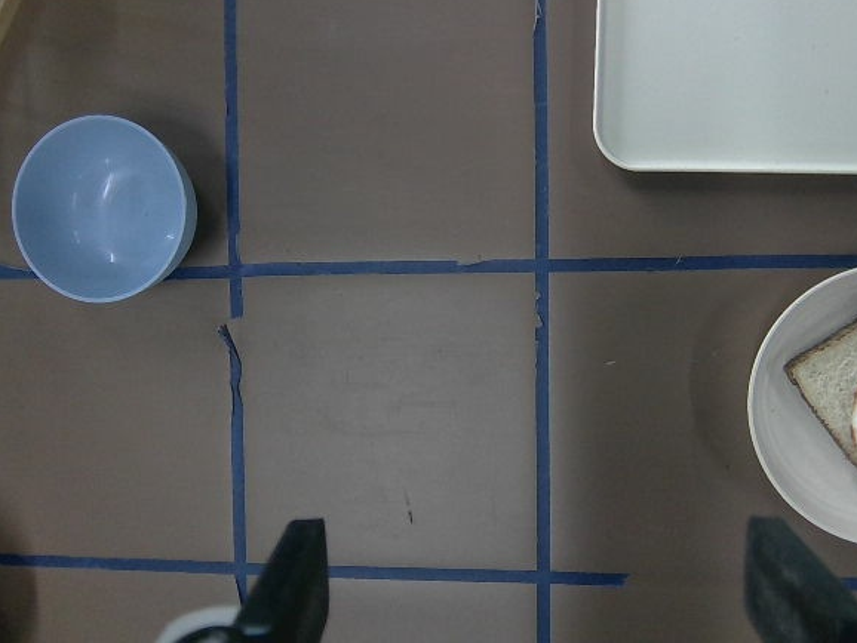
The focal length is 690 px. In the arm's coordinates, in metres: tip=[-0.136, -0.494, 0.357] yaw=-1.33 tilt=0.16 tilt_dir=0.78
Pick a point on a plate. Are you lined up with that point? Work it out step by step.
Plate: pixel (807, 468)
Going straight down, the gripper lands at: (537, 376)
Gap right in the picture ≈ 0.195 m
Gap up in the picture ≈ -0.069 m
Picture right, in the arm's axes = (cos(yaw), sin(yaw)) = (cos(-1.33), sin(-1.33)) = (0.238, -0.971)
Picture up, in the arm's axes = (-sin(yaw), cos(yaw)) = (0.971, 0.238)
Move = gap right * picture right + gap up * picture up = 0.195 * (0.238, -0.971) + (-0.069) * (0.971, 0.238) = (-0.021, -0.206) m
New position = tip + move = (-0.136, -0.494) + (-0.021, -0.206) = (-0.157, -0.700) m
Distance to move = sqrt((-0.021)^2 + (-0.206)^2) = 0.207 m
Lined up (within 0.02 m)? 0.207 >= 0.02, so no
